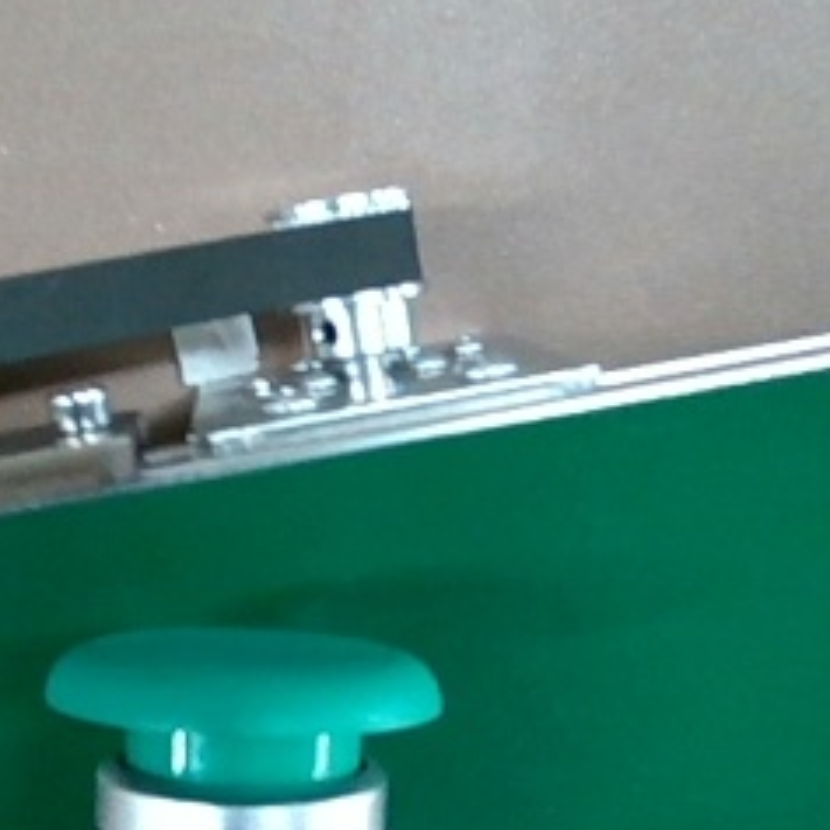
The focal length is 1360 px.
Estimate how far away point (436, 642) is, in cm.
16.5
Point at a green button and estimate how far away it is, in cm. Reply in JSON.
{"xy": [229, 712], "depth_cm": 13.0}
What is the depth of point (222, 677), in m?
0.133
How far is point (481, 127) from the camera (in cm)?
21.5
